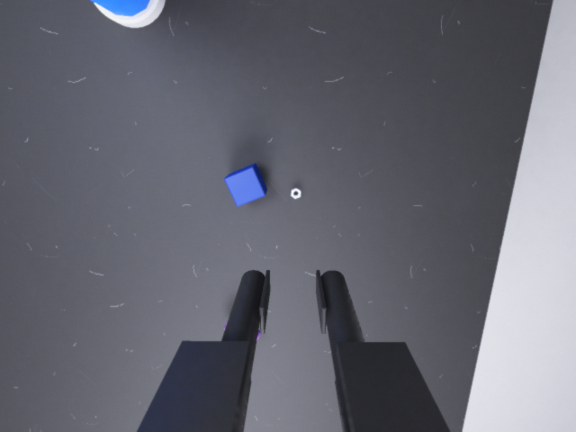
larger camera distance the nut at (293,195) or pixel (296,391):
Pixel (296,391)
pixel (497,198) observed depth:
0.465 m
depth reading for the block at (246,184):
0.420 m
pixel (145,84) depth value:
0.424 m
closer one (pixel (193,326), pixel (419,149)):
Pixel (419,149)
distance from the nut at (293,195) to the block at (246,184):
0.077 m
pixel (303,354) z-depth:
0.548 m
